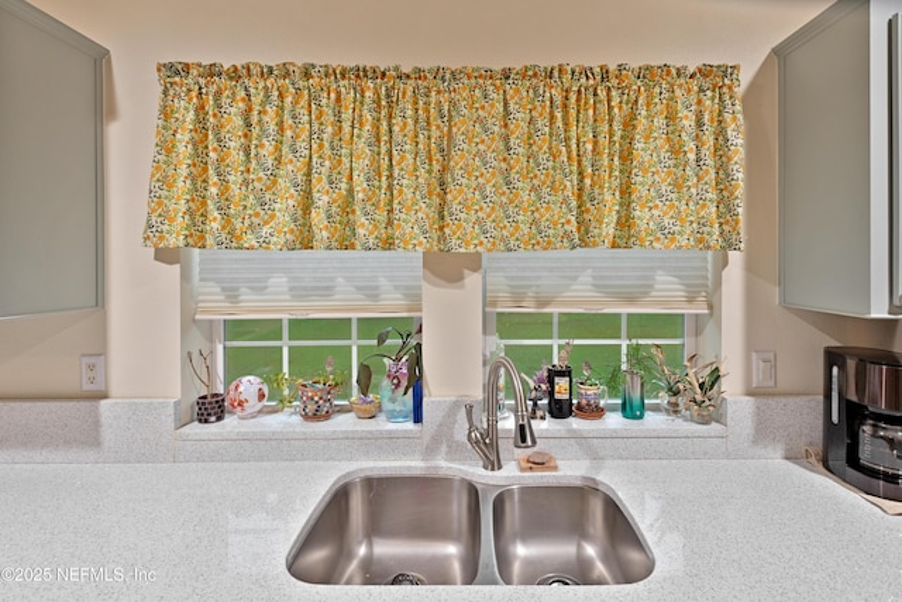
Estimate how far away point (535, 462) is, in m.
1.472
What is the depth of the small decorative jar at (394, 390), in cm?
164.2
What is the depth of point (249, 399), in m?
1.666
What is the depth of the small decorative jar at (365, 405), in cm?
167.8
